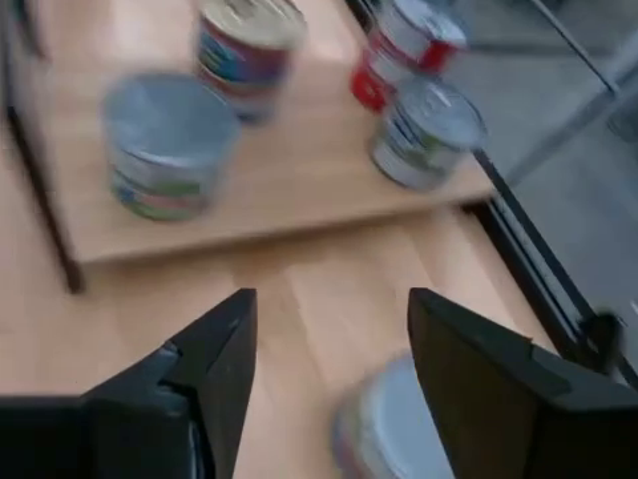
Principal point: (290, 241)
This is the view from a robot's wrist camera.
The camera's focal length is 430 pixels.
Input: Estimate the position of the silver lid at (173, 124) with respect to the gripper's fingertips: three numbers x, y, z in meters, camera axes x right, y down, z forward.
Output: (-0.086, -0.092, 0.173)
